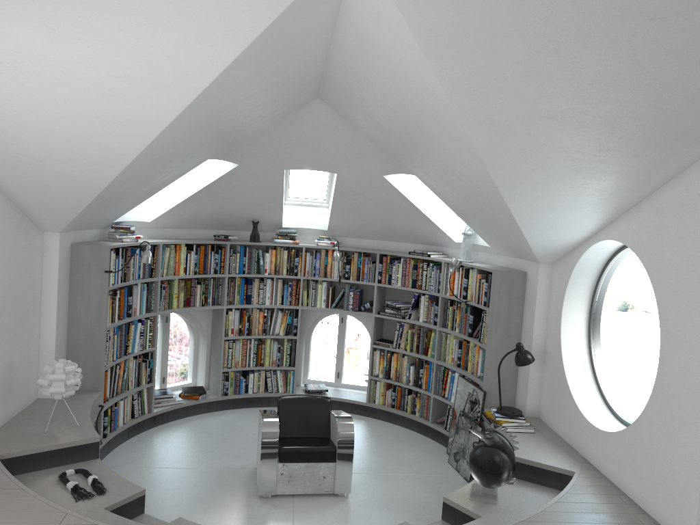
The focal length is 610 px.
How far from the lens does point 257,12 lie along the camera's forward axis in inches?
103

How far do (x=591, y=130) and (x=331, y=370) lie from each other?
29.3m

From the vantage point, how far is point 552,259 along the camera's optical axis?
557cm

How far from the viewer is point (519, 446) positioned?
198 inches

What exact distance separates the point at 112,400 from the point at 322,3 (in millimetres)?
4670

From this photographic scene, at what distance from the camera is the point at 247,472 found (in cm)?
574

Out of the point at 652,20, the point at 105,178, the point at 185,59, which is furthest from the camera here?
the point at 105,178

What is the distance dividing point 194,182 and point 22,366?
2.42 meters

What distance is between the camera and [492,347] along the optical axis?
5983 mm

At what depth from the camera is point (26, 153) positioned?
3.89 meters

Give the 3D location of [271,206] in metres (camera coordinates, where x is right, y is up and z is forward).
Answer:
(-0.93, 0.45, 7.19)

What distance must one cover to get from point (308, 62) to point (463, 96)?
1.20 metres

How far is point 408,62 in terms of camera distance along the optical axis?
3.07 metres

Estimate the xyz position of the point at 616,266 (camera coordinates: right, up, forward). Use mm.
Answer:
(8323, -684, 18893)

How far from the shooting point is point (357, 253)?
24.5 feet

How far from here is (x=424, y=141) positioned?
4362 millimetres

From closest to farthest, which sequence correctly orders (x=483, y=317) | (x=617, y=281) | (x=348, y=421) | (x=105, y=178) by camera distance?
(x=105, y=178), (x=348, y=421), (x=483, y=317), (x=617, y=281)

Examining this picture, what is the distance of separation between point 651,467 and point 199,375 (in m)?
5.30

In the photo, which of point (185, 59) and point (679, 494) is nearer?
point (185, 59)

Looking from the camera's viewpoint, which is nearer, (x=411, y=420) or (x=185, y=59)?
(x=185, y=59)

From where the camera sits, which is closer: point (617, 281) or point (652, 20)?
point (652, 20)

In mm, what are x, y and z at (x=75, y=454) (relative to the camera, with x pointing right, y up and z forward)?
(-2047, -1566, 4520)

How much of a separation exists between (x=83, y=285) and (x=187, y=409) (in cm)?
218
